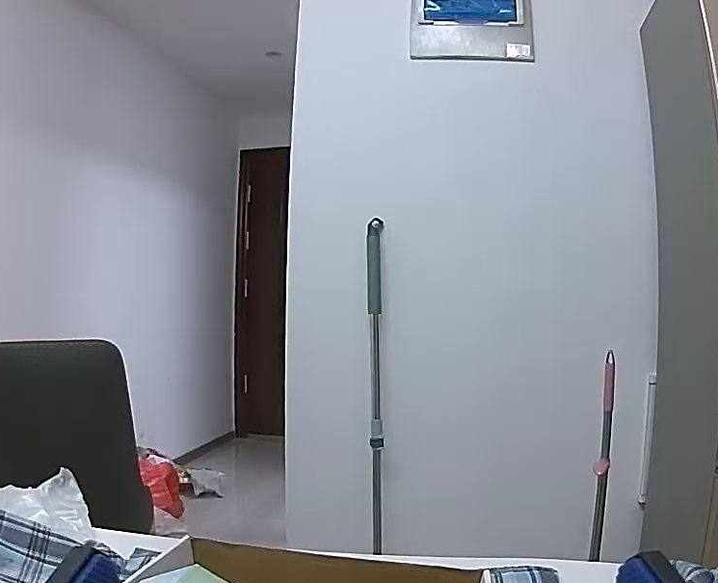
Quick one: depth of the spot at pixel 179,234 in meters?
Answer: 3.54 metres
In three-dimensional space, how far apart are the spot at pixel 118,201 and the spot at pixel 651,420 in meters?
Answer: 2.61 metres
Tell me how far into the scene the spot at pixel 257,373 sits, measured from the camera. Answer in meters.
Answer: 4.32 metres
